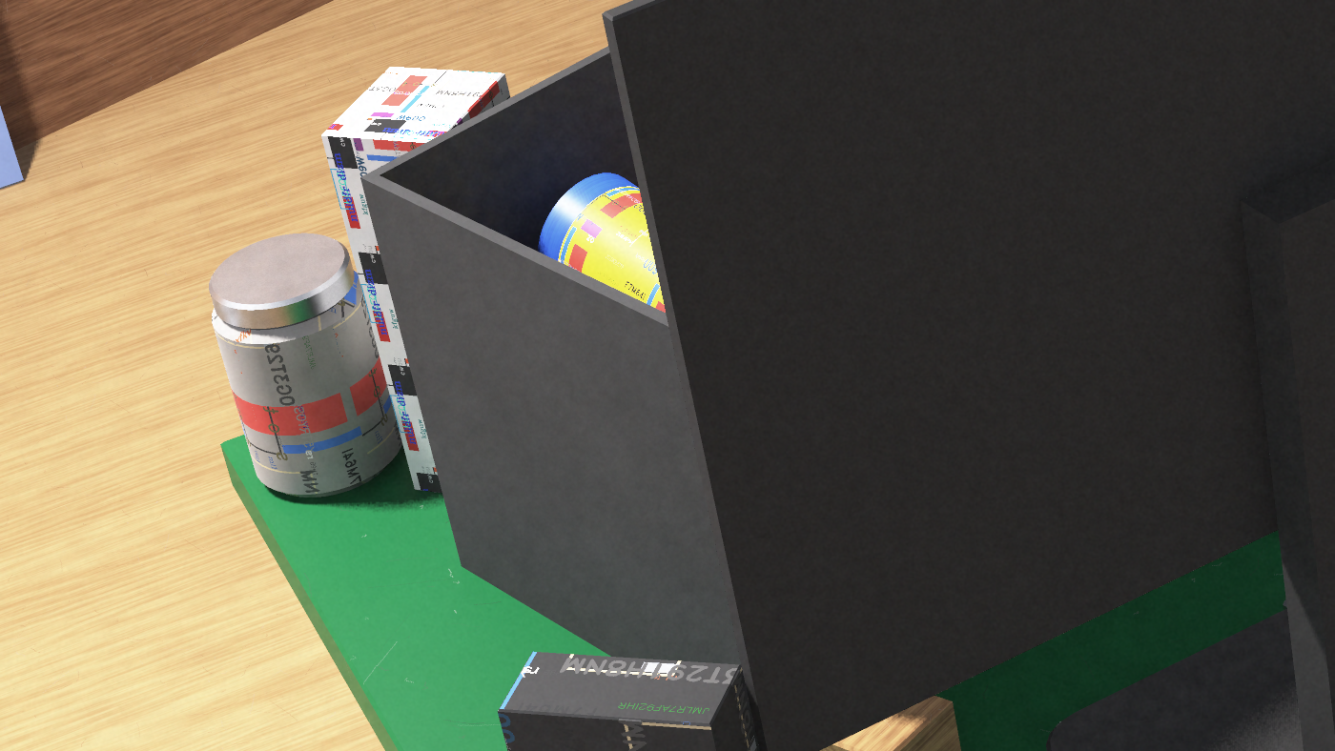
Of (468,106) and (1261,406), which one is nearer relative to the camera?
(1261,406)

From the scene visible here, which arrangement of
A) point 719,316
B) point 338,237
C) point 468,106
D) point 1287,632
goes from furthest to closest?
point 338,237, point 468,106, point 1287,632, point 719,316

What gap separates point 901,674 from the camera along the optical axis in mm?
1394

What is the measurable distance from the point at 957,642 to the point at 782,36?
0.277 meters

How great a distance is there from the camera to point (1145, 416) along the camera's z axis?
1399 mm

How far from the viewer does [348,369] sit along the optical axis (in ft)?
5.945

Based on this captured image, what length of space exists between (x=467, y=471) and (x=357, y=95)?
237.6 centimetres

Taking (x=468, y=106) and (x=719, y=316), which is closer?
(x=719, y=316)

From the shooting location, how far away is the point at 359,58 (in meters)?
4.127

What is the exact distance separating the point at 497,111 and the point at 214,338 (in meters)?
1.991

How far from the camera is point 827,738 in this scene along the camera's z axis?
4.557 ft

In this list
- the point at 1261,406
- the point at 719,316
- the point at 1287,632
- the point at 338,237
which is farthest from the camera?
the point at 338,237

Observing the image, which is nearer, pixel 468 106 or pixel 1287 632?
pixel 1287 632

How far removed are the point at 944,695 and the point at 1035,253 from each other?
0.330 meters

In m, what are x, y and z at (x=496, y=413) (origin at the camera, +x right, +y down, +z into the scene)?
(-0.078, 0.017, 1.658)

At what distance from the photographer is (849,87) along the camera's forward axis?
4.172 feet

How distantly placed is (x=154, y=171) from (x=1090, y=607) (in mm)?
2676

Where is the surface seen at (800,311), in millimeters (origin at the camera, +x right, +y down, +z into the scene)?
(48, -23, 1301)

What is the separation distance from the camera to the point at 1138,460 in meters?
1.406

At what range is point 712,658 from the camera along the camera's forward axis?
1.601m

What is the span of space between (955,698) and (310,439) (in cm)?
39.0

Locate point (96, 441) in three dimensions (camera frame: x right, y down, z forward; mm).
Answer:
(-554, 64, 3509)

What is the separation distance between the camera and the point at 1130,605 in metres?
1.642
